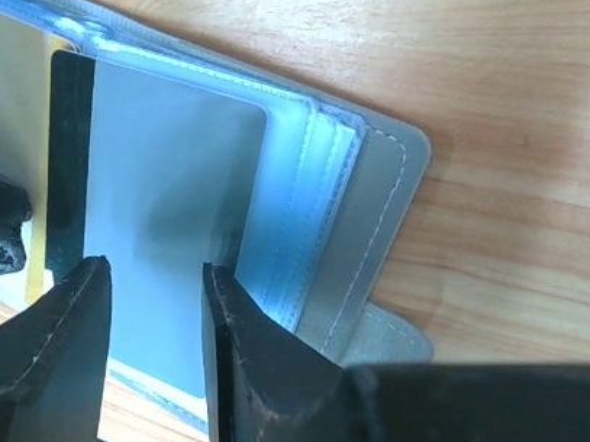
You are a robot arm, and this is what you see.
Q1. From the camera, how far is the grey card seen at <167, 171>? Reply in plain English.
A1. The scene depth at the grey card seen at <167, 171> is 6 inches.

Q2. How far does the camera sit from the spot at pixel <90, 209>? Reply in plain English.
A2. In camera coordinates, the spot at pixel <90, 209> has a depth of 6 inches.

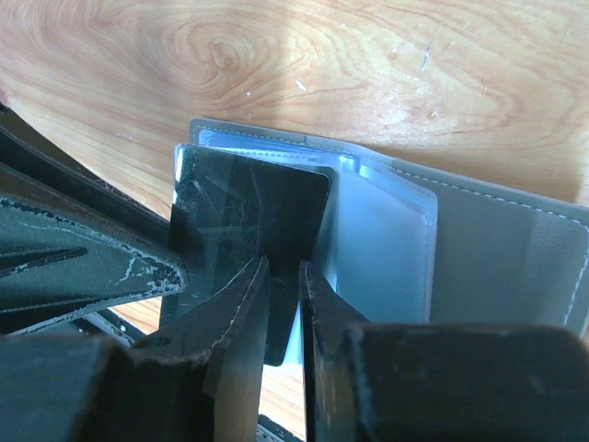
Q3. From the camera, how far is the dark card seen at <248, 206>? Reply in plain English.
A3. The scene depth at the dark card seen at <248, 206> is 6 inches.

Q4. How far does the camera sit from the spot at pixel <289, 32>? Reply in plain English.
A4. In camera coordinates, the spot at pixel <289, 32> has a depth of 6 inches.

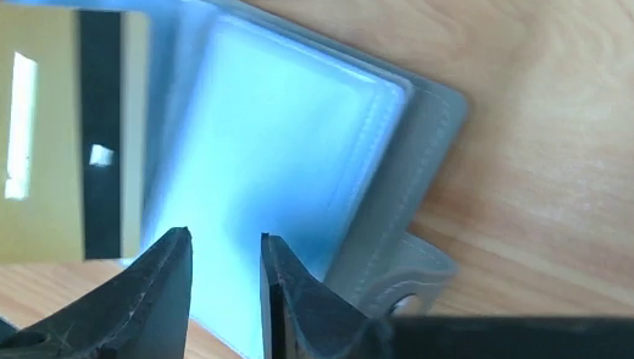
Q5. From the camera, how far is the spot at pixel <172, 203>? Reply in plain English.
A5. The scene depth at the spot at pixel <172, 203> is 7 inches.

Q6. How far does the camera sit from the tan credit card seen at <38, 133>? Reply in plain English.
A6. In camera coordinates, the tan credit card seen at <38, 133> has a depth of 5 inches.

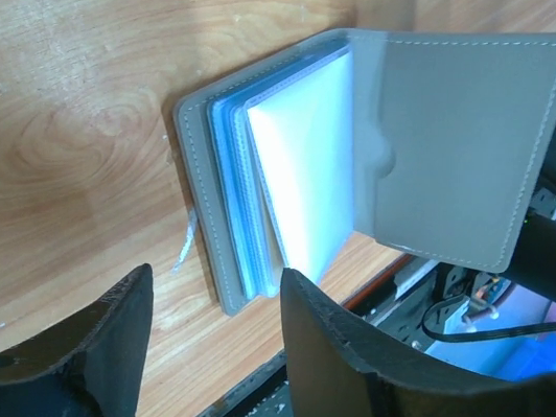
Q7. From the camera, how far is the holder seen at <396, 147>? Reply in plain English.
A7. The scene depth at the holder seen at <396, 147> is 8 inches.

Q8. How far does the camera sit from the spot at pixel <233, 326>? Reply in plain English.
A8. In camera coordinates, the spot at pixel <233, 326> has a depth of 9 inches.

